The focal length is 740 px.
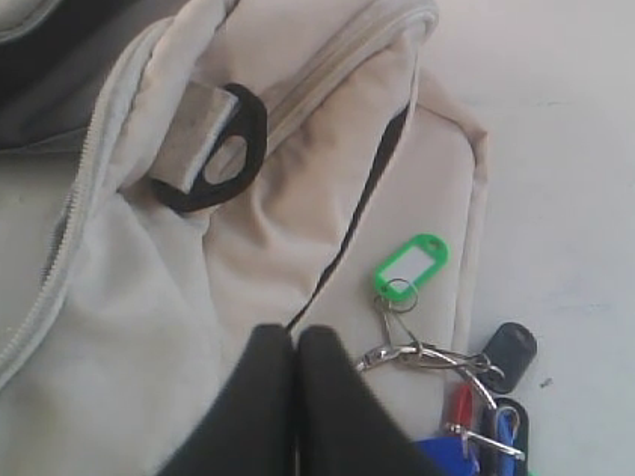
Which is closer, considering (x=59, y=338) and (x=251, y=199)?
(x=59, y=338)

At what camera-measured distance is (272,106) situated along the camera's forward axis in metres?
0.268

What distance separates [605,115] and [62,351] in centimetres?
38.3

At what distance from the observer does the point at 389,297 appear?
376 millimetres

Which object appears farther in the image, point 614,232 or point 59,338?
point 614,232

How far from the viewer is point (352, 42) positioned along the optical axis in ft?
0.864

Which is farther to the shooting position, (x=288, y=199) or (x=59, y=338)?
(x=288, y=199)

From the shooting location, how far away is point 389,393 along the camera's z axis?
0.358 m

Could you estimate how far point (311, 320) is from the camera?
378 mm

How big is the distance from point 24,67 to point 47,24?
0.025 metres

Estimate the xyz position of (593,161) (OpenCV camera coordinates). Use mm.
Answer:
(167, -47, 459)

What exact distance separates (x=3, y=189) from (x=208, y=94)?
7.46 inches

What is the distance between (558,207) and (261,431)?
387 millimetres

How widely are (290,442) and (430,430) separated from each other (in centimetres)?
26.8

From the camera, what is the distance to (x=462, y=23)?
523 mm

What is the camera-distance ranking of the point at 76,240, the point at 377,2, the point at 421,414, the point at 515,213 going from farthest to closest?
1. the point at 515,213
2. the point at 421,414
3. the point at 377,2
4. the point at 76,240

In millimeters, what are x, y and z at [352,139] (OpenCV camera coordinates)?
(13, -37, 277)

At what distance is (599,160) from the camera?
18.06 inches

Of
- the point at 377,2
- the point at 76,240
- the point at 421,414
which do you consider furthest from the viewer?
the point at 421,414

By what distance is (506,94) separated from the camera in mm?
488

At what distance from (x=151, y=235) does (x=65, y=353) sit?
0.049 m

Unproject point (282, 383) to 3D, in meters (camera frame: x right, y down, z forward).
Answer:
(-0.005, 0.019, 0.098)

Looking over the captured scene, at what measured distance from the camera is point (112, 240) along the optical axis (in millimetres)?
231
